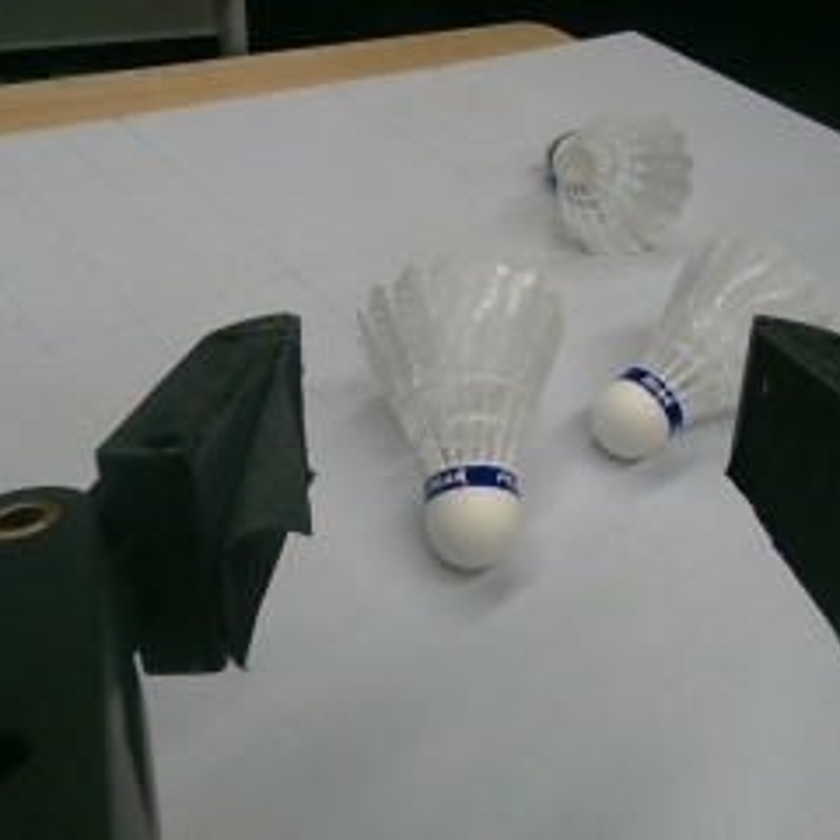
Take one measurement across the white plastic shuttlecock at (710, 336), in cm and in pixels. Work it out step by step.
Physical size ≈ 8.3 cm
Opposite edges: (600, 443), (787, 263)
Size in pixels = √((787 − 600)² + (443 − 263)²) = 260 px
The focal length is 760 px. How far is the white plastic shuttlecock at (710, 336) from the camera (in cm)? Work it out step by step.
Distance from the camera = focal length × physical size / size in pixels = 760 × 8.3 / 260 = 24.3 cm
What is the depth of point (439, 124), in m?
0.41
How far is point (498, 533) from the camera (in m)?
0.20
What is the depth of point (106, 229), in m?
0.29
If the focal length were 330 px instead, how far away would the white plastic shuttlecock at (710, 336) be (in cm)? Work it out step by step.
Distance from the camera = focal length × physical size / size in pixels = 330 × 8.3 / 260 = 10.5 cm
